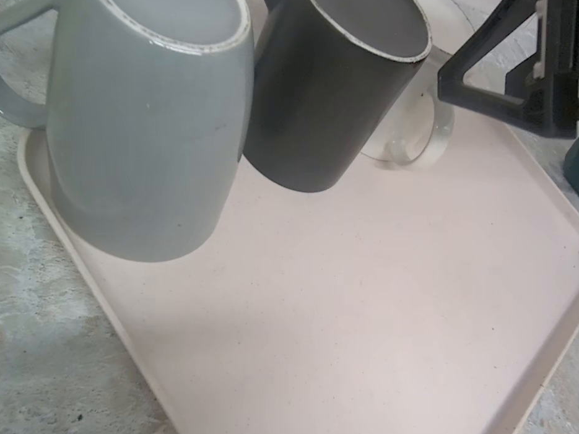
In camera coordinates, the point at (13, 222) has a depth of 19.5 cm.
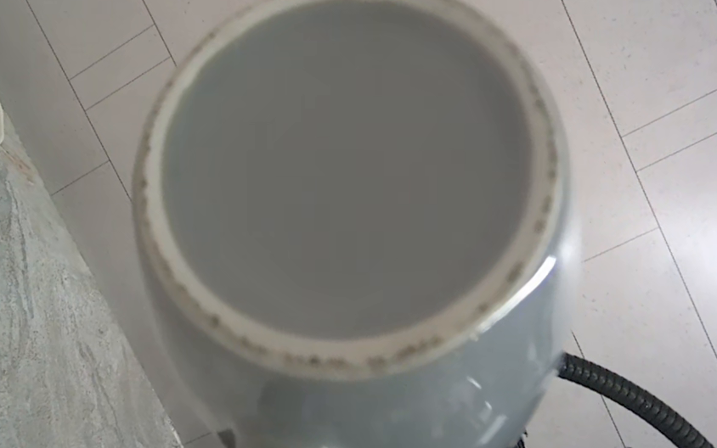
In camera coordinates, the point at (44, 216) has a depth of 54.5 cm.
